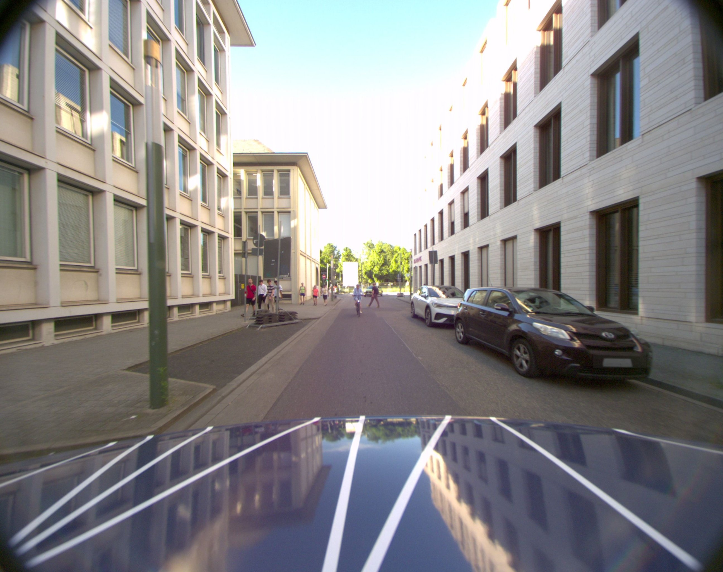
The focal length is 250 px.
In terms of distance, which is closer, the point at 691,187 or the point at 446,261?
the point at 691,187

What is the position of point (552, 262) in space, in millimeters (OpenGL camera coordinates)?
(7314, 999, -9771)

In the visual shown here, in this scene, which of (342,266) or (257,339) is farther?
(342,266)

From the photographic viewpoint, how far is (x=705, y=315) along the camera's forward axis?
525cm

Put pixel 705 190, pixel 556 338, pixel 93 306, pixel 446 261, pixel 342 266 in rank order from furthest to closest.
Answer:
1. pixel 342 266
2. pixel 446 261
3. pixel 93 306
4. pixel 705 190
5. pixel 556 338

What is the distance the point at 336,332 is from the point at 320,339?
1326 mm

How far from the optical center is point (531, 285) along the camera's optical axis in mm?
10266

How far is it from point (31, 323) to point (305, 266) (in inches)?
708

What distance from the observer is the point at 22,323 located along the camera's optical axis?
5.11 metres

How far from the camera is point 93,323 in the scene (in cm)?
671

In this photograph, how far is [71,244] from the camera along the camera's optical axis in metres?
6.32

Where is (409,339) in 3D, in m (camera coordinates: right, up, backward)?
(1.44, -1.55, -7.78)

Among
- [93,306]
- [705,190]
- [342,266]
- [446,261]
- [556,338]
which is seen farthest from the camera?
[342,266]

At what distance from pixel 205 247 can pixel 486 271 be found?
14575 mm

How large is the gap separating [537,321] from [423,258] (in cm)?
2329

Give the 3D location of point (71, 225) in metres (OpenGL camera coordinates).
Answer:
(-7.27, 1.57, -6.33)

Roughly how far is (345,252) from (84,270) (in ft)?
170

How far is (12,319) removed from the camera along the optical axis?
4962mm

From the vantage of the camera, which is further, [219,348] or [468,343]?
[219,348]

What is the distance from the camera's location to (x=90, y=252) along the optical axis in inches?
263

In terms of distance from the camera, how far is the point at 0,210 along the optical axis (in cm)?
530

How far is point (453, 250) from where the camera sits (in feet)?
60.9

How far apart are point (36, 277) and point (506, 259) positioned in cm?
1563
